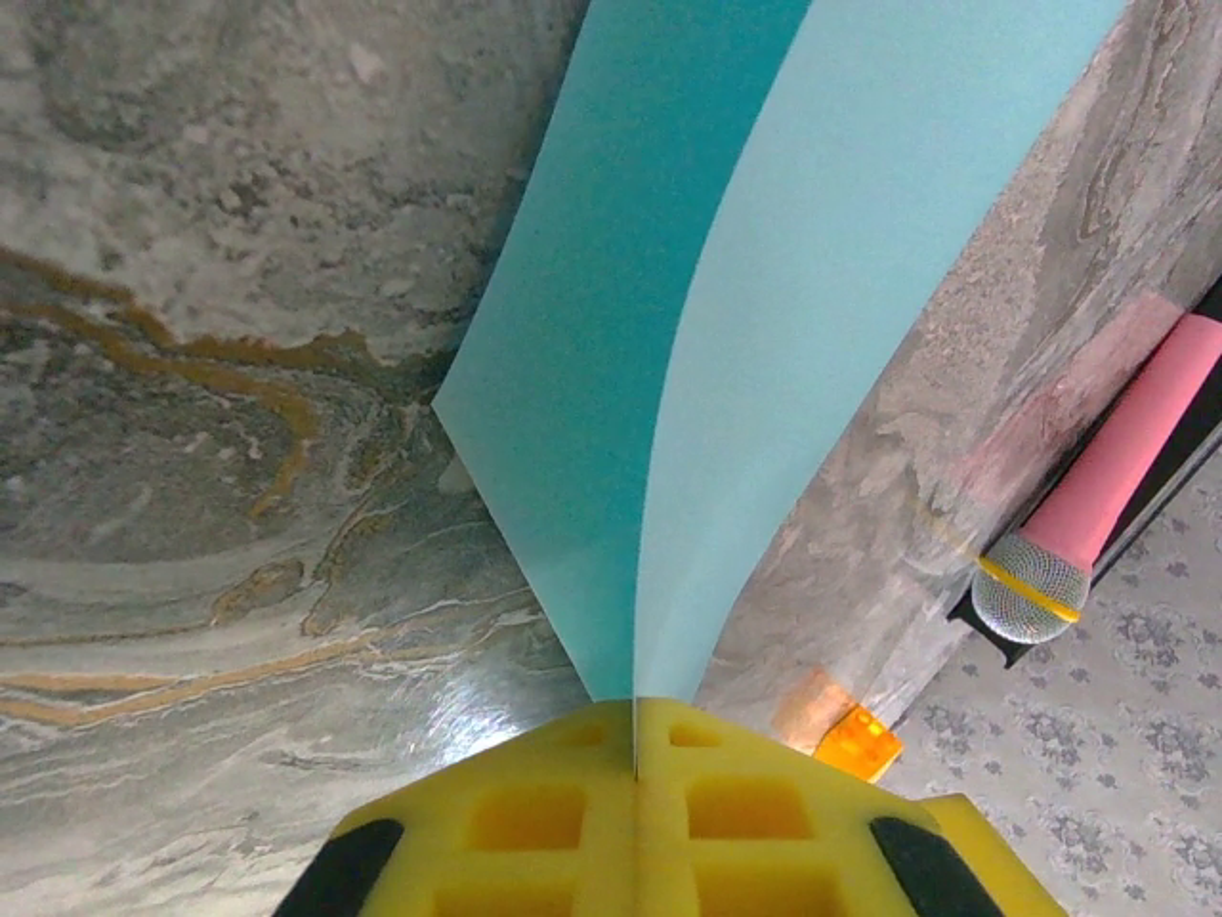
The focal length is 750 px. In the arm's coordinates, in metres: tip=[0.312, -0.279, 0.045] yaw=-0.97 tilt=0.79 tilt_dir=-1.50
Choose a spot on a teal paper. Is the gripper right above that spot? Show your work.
Teal paper: pixel (638, 444)
Spot straight below the gripper: (494, 586)
Offset right in the picture ≈ 0.007 m
Offset up in the picture ≈ 0.044 m
Picture right, in the arm's axes = (cos(yaw), sin(yaw)) = (cos(-0.97), sin(-0.97)) = (0.565, -0.825)
Picture up, in the arm's axes = (-sin(yaw), cos(yaw)) = (0.825, 0.565)
Move = offset right · picture right + offset up · picture up = 0.007 · (0.565, -0.825) + 0.044 · (0.825, 0.565) = (0.040, 0.019) m
Goal = tip + move = (0.312, -0.279) + (0.040, 0.019) = (0.352, -0.260) m
Length of the move = √(0.040² + 0.019²) = 0.044 m
Lined up (within 0.02 m)? 0.044 ≥ 0.02, so no
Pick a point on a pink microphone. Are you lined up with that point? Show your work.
Pink microphone: pixel (1033, 577)
Spot straight below the gripper: (494, 586)
Offset right in the picture ≈ 0.262 m
Offset up in the picture ≈ -0.217 m
Picture right, in the arm's axes = (cos(yaw), sin(yaw)) = (cos(-0.97), sin(-0.97)) = (0.565, -0.825)
Picture up, in the arm's axes = (-sin(yaw), cos(yaw)) = (0.825, 0.565)
Move = offset right · picture right + offset up · picture up = 0.262 · (0.565, -0.825) + (-0.217) · (0.825, 0.565) = (-0.031, -0.339) m
Goal = tip + move = (0.312, -0.279) + (-0.031, -0.339) = (0.281, -0.618) m
Length of the move = √((-0.031)² + (-0.339)²) = 0.340 m
Lined up (within 0.02 m)? 0.340 ≥ 0.02, so no
